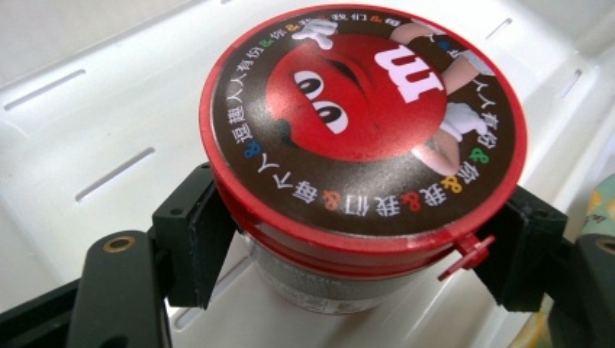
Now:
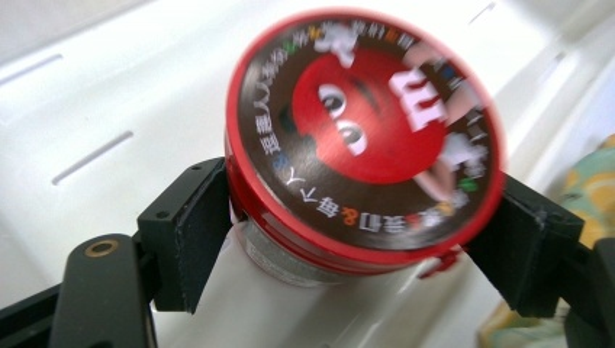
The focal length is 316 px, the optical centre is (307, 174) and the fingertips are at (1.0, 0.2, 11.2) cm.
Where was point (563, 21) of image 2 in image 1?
[581, 36]
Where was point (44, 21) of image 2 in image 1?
[69, 37]
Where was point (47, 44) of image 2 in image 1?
[71, 60]
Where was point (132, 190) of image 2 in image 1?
[153, 206]
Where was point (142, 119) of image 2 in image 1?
[164, 135]
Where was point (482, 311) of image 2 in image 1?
[507, 335]
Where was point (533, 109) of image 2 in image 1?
[554, 125]
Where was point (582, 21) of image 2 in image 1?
[601, 36]
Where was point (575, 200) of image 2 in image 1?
[600, 222]
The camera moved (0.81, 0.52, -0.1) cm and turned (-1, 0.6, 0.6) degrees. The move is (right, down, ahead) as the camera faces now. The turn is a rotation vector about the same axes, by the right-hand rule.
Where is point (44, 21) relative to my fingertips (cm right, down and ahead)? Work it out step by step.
Match in image 1: (69, 37)
Lens distortion: small
Without the rotation = (69, 37) rotated by (1, -0.6, -0.6) degrees = (60, 32)
Parallax in x = 60 - 44 = 16 px
Pixels from centre = 60 - 307 = -247 px
Depth = (focal length * move right - pixels from centre * move ahead) / parallax = (316 * 0.81 - (-247) * (-0.1)) / 16 = (255.96 - 24.7) / 16 = 231.26 / 16 = 14.5 cm
Right of the camera ~ -12.2 cm
Down from the camera ~ -7.1 cm
Offset = (right, down, depth) - fingertips = (-12.2, -7.1, 14.5) - (1.0, 0.2, 11.2) = (-13.2, -7.3, 3.3) cm
Is that point where the fingertips would close? no
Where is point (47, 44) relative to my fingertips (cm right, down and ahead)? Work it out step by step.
Match in image 1: (71, 60)
Lens distortion: small
Without the rotation = (71, 60) rotated by (1, -0.6, -0.6) degrees = (63, 55)
Parallax in x = 63 - 47 = 16 px
Pixels from centre = 63 - 307 = -244 px
Depth = (focal length * move right - pixels from centre * move ahead) / parallax = (316 * 0.81 - (-244) * (-0.1)) / 16 = (255.96 - 24.4) / 16 = 231.56 / 16 = 14.5 cm
Right of the camera ~ -12.1 cm
Down from the camera ~ -6.0 cm
Offset = (right, down, depth) - fingertips = (-12.1, -6.0, 14.5) - (1.0, 0.2, 11.2) = (-13.1, -6.2, 3.3) cm
Is that point where the fingertips would close? no
